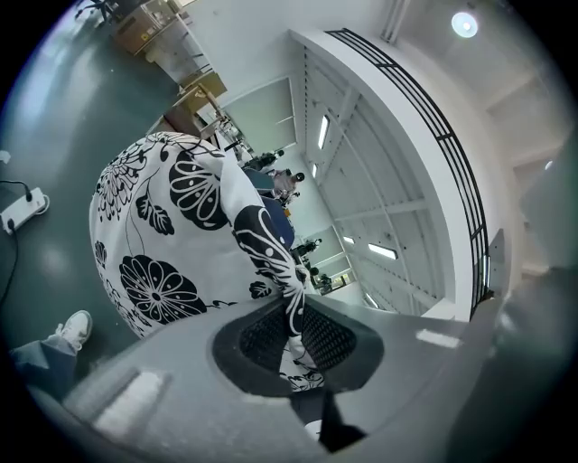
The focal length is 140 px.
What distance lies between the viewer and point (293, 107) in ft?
10.759

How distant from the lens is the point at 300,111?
3.538m

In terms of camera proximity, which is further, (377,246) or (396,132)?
(377,246)

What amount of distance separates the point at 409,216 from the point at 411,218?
0.154ft

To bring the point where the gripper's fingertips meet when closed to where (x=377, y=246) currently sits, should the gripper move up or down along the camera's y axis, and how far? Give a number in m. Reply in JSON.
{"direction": "down", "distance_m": 0.344}

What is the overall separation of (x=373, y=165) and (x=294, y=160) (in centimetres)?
364.9

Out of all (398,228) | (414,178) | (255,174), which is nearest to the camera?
(255,174)

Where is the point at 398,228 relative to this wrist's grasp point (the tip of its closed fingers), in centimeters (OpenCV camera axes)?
(206.9, -7.0, 210.6)

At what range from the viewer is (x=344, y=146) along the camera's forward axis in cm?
277.6

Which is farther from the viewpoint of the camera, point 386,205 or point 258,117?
point 258,117

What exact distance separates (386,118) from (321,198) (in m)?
4.466

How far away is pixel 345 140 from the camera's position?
2.590m

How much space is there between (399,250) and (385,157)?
167.5 cm

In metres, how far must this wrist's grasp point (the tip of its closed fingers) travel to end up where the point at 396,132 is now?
1.902

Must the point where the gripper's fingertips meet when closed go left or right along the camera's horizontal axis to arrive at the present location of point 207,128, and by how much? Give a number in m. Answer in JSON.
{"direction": "left", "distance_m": 0.742}

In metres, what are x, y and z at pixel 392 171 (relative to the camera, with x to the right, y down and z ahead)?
(1.607, -0.912, 1.762)

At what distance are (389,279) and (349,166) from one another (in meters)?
3.354

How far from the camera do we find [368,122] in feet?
5.401

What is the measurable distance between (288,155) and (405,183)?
4550mm

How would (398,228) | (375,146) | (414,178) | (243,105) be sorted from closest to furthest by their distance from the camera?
(414,178), (375,146), (398,228), (243,105)

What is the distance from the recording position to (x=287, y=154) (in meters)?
5.118

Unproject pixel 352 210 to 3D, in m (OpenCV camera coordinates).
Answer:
(2.025, -0.617, 4.185)

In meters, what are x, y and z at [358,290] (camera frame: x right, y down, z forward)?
(3.015, 2.705, 5.335)

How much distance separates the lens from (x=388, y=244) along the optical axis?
9.212ft

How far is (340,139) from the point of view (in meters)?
2.730

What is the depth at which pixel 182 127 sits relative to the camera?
0.696 metres

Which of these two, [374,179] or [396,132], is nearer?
[396,132]
